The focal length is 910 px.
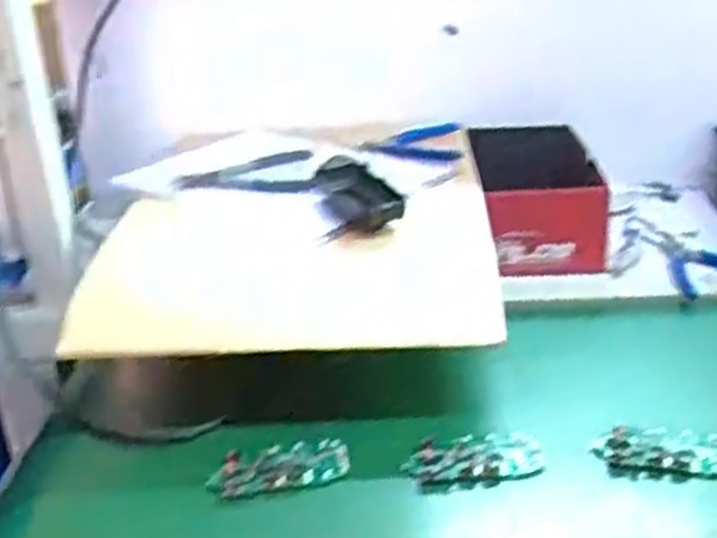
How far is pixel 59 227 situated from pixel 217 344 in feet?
0.777

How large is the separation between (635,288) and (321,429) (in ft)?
1.157

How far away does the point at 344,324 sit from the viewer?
716 mm

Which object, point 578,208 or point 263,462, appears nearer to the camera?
point 263,462

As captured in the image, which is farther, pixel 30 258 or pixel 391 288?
pixel 30 258

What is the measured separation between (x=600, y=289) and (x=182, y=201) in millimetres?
408

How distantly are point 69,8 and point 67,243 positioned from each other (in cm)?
35.7

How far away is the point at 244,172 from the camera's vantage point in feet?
2.969

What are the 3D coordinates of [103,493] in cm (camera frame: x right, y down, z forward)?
(-18.9, 16.7, 68.5)

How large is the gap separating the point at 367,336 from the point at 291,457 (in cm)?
11.1

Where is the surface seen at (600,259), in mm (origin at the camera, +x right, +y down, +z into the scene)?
(238, -9, 888)

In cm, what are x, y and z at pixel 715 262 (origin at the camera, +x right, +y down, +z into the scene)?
(35.7, -0.7, 89.9)

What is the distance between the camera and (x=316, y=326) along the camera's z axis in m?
0.716

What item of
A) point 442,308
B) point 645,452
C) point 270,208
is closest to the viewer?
point 645,452

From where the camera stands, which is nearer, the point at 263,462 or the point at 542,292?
the point at 263,462

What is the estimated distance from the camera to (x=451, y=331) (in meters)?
0.693

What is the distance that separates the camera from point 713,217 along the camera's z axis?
1023 mm

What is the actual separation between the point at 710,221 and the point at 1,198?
0.751 meters

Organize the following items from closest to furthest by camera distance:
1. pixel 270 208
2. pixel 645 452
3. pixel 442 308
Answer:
pixel 645 452
pixel 442 308
pixel 270 208

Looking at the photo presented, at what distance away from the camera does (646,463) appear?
0.637 m

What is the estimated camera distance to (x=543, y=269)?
2.932 ft

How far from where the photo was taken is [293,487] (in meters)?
0.643

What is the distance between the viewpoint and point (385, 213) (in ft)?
2.583
